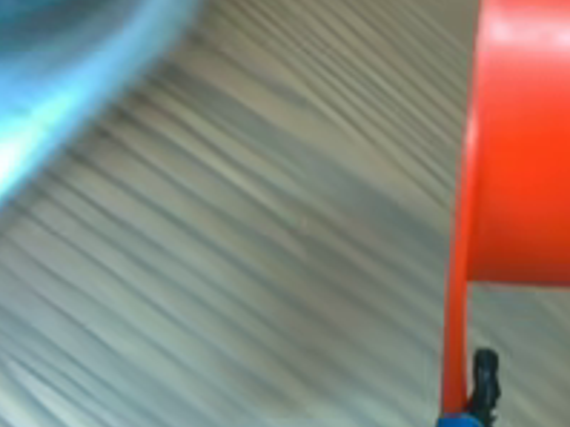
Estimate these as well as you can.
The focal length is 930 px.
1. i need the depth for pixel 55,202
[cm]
About 29.9 centimeters
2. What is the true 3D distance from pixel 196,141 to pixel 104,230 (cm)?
About 4.0 centimeters
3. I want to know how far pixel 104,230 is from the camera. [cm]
About 29.9 centimeters
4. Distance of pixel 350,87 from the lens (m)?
About 0.321 meters
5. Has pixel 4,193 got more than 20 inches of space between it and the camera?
No
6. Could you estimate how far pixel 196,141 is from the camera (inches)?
About 12.2 inches
